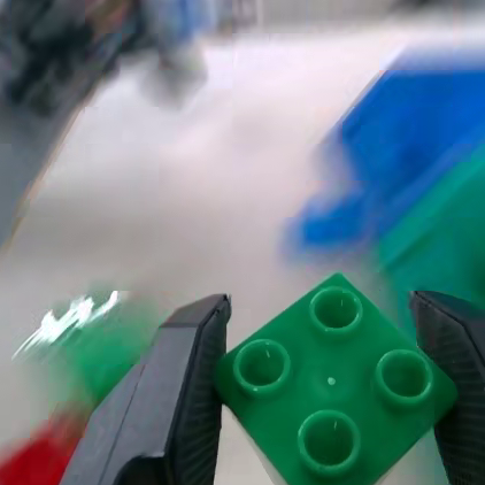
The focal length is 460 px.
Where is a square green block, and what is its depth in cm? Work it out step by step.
Location: (330, 387)
Edge pixels: (266, 324), (394, 464)
Size in the image = sqrt((394 - 266)^2 + (464 - 324)^2) = 190 px
Actual size: about 3.2 cm
Depth = focal length * actual size / size in the image = 460 * 3.2 / 190 = 7.7 cm
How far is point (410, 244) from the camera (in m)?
0.187
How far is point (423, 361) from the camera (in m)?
0.074
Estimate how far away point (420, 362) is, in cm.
7.4
